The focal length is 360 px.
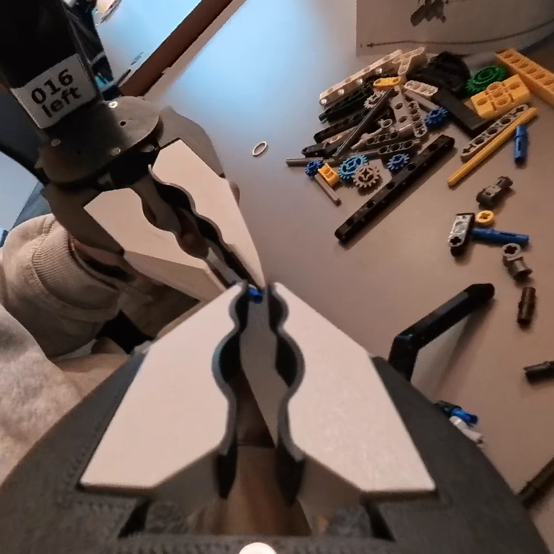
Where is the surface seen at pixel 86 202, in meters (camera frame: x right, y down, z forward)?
(-0.100, -0.037, 0.190)

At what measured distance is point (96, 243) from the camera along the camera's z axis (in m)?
0.177

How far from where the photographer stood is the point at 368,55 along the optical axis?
1.140 ft

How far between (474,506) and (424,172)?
21.0 cm

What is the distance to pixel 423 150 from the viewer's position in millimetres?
234

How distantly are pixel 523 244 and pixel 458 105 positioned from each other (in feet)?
0.353

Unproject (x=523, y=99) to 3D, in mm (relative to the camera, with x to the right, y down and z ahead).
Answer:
(135, -95, 220)

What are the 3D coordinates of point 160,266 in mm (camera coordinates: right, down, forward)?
(-55, -4, 167)

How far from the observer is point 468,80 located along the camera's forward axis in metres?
0.252

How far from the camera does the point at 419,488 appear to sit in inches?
2.41

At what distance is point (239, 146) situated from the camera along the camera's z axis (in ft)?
1.285

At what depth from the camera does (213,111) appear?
0.482 m

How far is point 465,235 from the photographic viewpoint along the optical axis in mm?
188

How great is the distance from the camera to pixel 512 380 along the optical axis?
0.486ft
